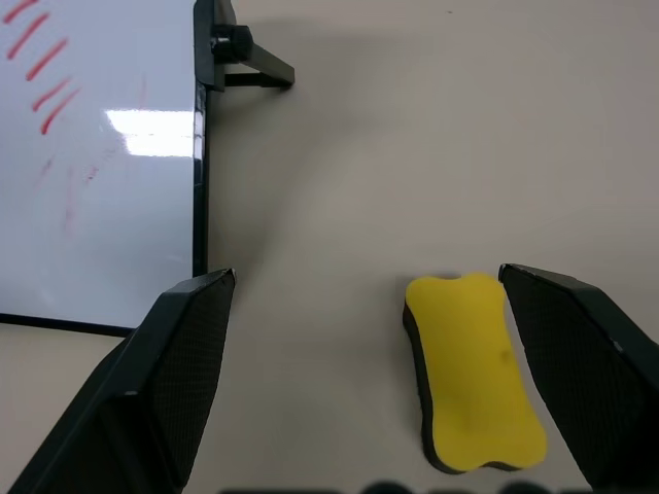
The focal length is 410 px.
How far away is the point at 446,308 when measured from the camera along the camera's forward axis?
17.2 centimetres

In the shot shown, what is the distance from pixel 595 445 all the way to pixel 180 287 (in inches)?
3.18

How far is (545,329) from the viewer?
83mm

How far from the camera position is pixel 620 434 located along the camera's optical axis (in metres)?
0.063

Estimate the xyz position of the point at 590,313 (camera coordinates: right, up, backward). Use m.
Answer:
(0.046, -0.012, -0.070)

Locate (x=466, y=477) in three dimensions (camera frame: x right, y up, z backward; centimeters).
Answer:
(5.7, -9.2, -16.0)

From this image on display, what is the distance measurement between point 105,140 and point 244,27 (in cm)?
7.2

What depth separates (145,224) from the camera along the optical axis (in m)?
0.168

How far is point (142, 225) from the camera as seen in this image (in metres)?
0.168

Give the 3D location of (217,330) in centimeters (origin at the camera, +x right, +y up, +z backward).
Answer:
(-2.4, -1.9, -9.0)

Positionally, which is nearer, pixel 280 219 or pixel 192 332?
pixel 192 332

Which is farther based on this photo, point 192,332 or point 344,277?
point 344,277

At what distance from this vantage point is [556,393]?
7.9 cm

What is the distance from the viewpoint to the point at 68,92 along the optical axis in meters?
0.163

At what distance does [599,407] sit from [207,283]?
0.248ft

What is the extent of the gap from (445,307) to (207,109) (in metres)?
0.126

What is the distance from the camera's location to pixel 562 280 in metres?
0.081

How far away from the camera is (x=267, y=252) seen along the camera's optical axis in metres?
0.193

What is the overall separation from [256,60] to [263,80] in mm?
35

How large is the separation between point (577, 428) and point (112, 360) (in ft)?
0.267
